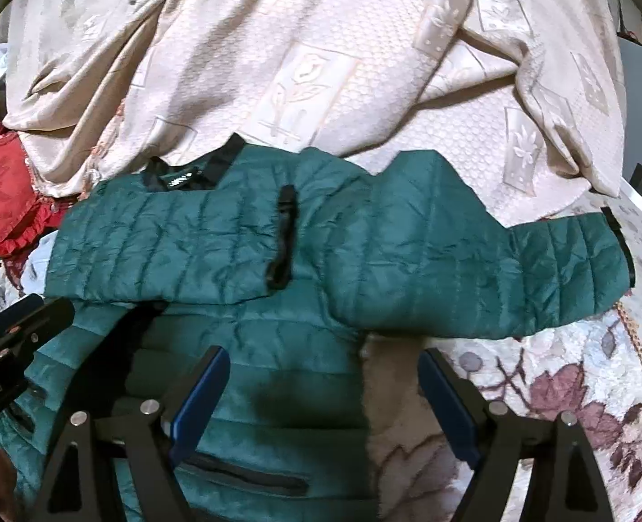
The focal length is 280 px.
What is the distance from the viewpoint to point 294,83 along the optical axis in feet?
1.09

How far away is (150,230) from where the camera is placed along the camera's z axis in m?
0.27

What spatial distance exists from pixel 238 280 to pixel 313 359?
0.338 ft

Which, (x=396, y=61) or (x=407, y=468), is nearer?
(x=407, y=468)

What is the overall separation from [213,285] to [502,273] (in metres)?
0.31

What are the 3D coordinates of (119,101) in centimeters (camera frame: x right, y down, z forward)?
(-37.5, -30.5, 35.0)

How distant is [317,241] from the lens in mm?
255

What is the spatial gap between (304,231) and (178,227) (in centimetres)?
14.5

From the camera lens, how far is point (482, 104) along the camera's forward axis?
1.006 ft

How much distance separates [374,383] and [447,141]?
1.071 feet

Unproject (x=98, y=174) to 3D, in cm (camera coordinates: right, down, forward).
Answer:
(-40.3, -16.3, 36.5)

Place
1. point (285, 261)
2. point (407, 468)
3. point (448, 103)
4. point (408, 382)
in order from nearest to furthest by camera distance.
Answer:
point (407, 468) < point (408, 382) < point (285, 261) < point (448, 103)

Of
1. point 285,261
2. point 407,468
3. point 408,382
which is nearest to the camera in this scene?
point 407,468

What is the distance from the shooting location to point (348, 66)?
30.6cm

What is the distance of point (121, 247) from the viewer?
26.2 centimetres

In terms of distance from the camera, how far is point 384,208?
222 millimetres

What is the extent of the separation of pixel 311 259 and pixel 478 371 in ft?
0.63

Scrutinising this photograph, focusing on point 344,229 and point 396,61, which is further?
point 396,61

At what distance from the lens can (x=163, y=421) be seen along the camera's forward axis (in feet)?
0.20

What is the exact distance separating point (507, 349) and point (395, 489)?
18.9cm

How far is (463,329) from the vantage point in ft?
0.74

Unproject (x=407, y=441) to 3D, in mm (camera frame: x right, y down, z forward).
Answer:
(65, 133, 167)
